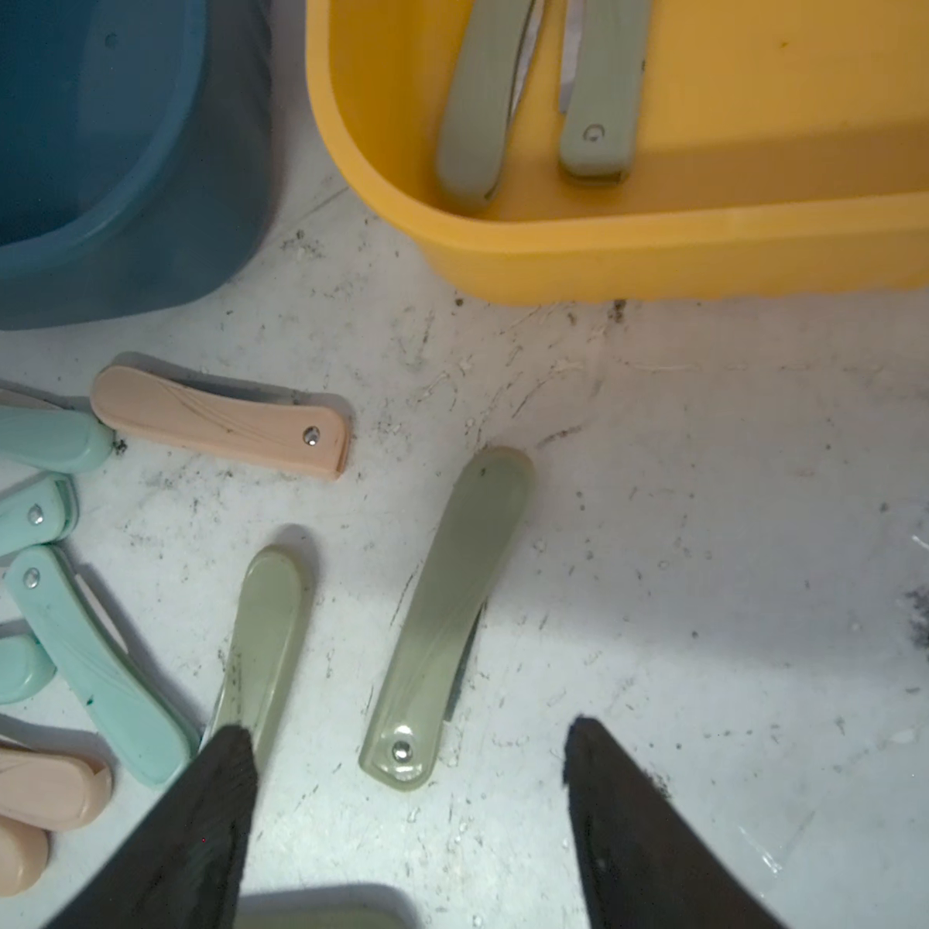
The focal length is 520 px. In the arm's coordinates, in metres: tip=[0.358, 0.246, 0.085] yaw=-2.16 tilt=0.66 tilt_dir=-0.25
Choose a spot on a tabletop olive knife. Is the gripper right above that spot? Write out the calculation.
Tabletop olive knife: pixel (446, 612)
Going straight down, the gripper lands at: (459, 673)
Error right in the image ~ -0.003 m
Error up in the image ~ 0.016 m
Image right, in the arm's axes = (cos(yaw), sin(yaw)) = (cos(-2.16), sin(-2.16)) = (-0.556, -0.831)
Image up, in the arm's axes = (-sin(yaw), cos(yaw)) = (0.831, -0.556)
Move = error right * image right + error up * image up = -0.003 * (-0.556, -0.831) + 0.016 * (0.831, -0.556) = (0.015, -0.006) m
New position = tip + move = (0.358, 0.246) + (0.015, -0.006) = (0.373, 0.240) m
Length of the move = sqrt(0.015**2 + (-0.006)**2) = 0.016 m
Lined up (within 0.02 m)? 0.016 < 0.02, so yes
